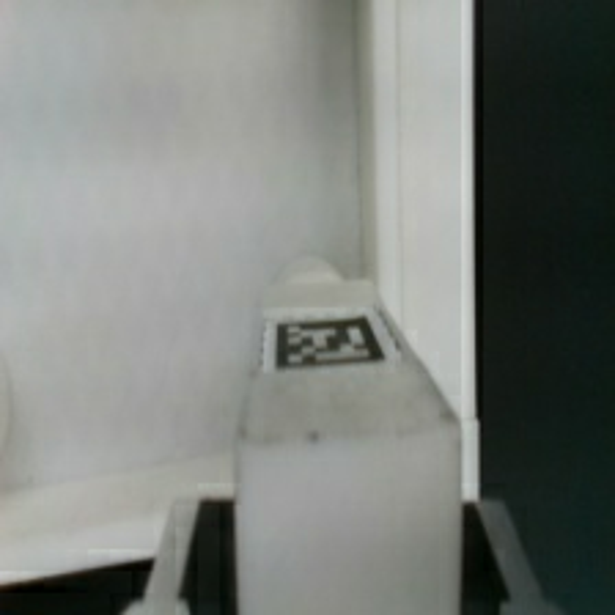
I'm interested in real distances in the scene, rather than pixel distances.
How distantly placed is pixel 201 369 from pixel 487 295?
0.324 feet

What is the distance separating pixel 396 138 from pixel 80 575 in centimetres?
13.4

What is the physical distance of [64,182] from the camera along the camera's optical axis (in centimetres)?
13.7

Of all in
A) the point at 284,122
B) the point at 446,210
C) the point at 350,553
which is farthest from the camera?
the point at 284,122

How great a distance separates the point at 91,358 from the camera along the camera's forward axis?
5.62 inches

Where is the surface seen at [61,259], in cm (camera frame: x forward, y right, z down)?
(13.9, -8.0, -0.8)

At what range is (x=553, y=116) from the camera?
0.481 ft

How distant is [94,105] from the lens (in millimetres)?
135

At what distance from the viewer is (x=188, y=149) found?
0.138 m

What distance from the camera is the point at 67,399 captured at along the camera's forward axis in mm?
143

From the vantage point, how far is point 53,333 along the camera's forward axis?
0.141 metres

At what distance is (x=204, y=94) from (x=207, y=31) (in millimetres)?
11

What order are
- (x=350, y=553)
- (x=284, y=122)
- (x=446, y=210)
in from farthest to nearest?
(x=284, y=122)
(x=446, y=210)
(x=350, y=553)

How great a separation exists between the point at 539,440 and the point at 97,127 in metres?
0.162

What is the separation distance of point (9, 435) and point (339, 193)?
0.117 metres

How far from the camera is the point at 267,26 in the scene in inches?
5.37

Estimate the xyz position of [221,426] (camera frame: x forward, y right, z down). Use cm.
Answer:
(14.8, -3.1, 2.4)

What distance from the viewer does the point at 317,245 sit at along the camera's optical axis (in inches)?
5.67

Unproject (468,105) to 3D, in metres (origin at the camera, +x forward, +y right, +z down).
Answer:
(0.117, 0.042, -0.030)

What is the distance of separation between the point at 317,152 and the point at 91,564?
9.6cm

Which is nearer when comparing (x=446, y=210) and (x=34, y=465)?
(x=446, y=210)

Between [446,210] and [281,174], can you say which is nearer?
[446,210]

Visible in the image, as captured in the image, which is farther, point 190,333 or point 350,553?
point 190,333
